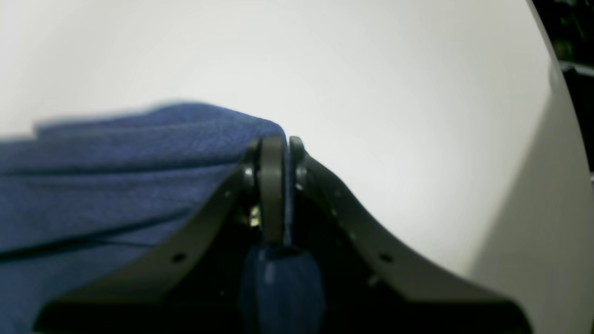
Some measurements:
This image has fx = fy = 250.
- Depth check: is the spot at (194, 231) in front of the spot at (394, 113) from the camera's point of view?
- yes
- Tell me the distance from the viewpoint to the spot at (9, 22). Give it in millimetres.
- about 177 mm
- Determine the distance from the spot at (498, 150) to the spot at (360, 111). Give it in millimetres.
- about 102 mm
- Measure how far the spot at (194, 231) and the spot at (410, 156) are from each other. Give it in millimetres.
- about 152 mm
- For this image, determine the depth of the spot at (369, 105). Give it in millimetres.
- about 182 mm
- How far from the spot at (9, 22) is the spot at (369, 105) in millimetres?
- about 265 mm
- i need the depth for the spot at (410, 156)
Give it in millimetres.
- about 174 mm
